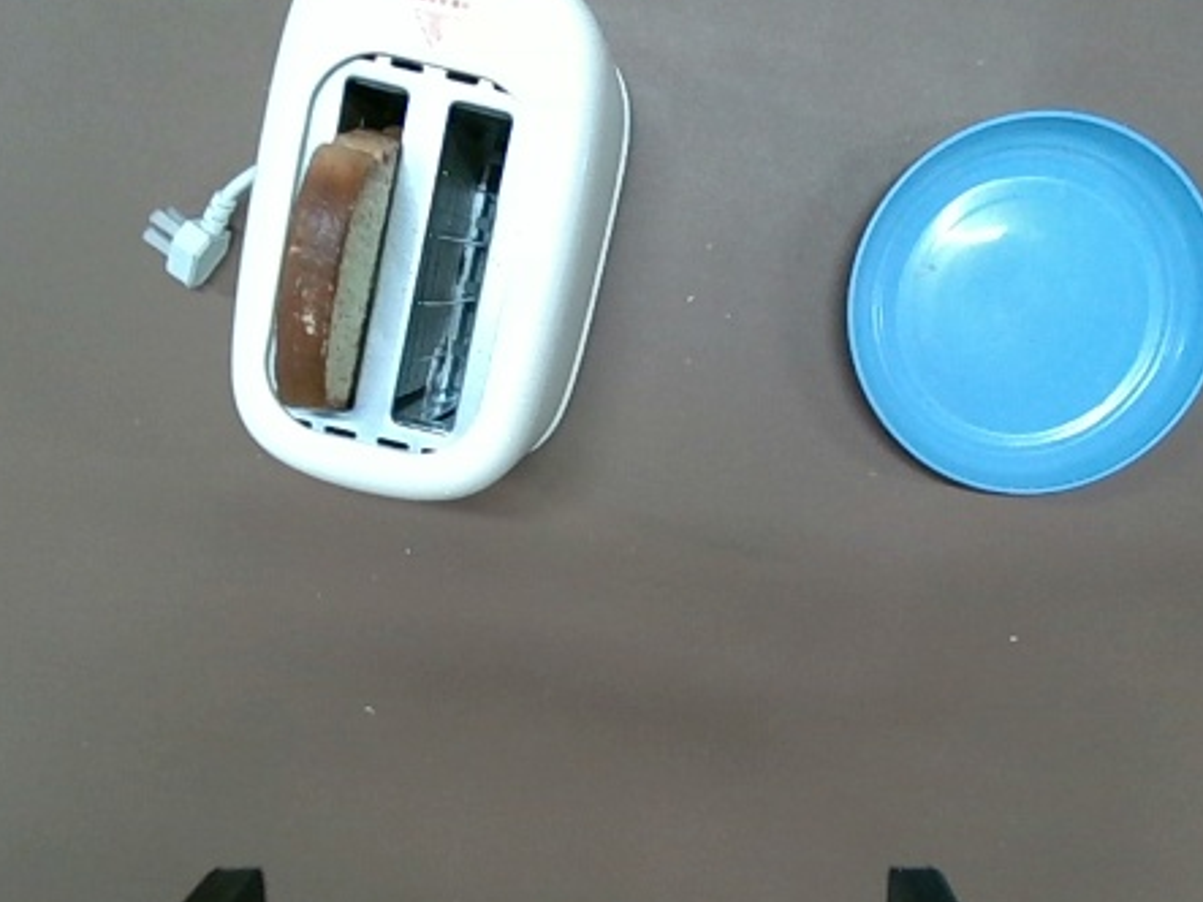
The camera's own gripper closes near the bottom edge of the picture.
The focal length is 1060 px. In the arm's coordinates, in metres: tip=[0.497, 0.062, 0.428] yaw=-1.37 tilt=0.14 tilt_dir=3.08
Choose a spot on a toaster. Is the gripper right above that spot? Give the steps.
Toaster: pixel (430, 39)
Where the gripper would land: (655, 433)
Error right in the picture ≈ -0.078 m
Error up in the picture ≈ 0.179 m
Picture right, in the arm's axes = (cos(yaw), sin(yaw)) = (cos(-1.37), sin(-1.37)) = (0.199, -0.980)
Picture up, in the arm's axes = (-sin(yaw), cos(yaw)) = (0.980, 0.199)
Move = error right × picture right + error up × picture up = -0.078 × (0.199, -0.980) + 0.179 × (0.980, 0.199) = (0.160, 0.112) m
Target = tip + move = (0.497, 0.062) + (0.160, 0.112) = (0.657, 0.174) m
Length of the move = √(0.160² + 0.112²) = 0.195 m
Lined up (within 0.02 m)? 0.195 ≥ 0.02, so no
